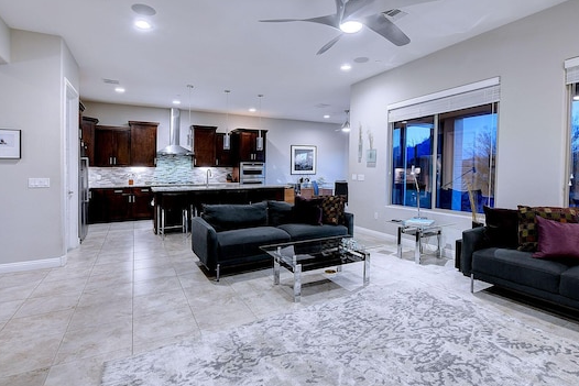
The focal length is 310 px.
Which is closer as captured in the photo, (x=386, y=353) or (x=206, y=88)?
(x=386, y=353)

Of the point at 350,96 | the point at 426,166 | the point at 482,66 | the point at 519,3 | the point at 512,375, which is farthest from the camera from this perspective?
the point at 350,96

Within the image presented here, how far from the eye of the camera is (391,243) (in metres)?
5.38

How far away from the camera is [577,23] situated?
123 inches

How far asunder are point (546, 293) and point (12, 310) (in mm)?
4812

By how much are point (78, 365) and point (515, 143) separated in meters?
4.77

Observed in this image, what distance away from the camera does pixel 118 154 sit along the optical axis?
317 inches

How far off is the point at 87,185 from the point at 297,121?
6.44 metres

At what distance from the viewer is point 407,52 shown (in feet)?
15.2

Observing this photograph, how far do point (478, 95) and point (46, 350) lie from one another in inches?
208

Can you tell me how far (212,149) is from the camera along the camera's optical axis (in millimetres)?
8947

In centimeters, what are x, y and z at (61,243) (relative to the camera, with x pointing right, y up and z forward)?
(-303, -67, 437)

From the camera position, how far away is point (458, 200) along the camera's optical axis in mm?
4703

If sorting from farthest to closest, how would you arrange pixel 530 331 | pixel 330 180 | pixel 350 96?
pixel 330 180
pixel 350 96
pixel 530 331

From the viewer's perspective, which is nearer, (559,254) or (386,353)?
(386,353)

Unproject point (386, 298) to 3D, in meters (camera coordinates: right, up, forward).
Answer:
(0.99, -1.06, 3.14)

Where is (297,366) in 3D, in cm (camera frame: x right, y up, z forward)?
(6, -114, 208)

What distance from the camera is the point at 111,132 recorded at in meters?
7.97

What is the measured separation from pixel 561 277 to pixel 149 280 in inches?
163

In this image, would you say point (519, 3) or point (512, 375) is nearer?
point (512, 375)

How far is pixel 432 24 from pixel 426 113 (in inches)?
57.1

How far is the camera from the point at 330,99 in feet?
25.4

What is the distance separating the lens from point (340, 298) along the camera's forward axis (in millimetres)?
3177
